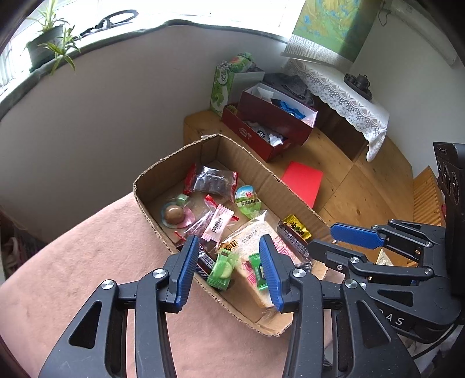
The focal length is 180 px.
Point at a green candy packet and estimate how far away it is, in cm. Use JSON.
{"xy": [222, 269], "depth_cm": 19.0}
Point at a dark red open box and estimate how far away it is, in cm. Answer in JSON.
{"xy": [267, 125], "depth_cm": 67.7}
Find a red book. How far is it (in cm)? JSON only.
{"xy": [302, 181], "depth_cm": 62.4}
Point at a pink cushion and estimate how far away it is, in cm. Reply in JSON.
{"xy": [87, 247], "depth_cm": 20.2}
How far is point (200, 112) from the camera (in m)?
0.794
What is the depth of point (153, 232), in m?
0.241
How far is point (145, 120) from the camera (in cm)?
62.2
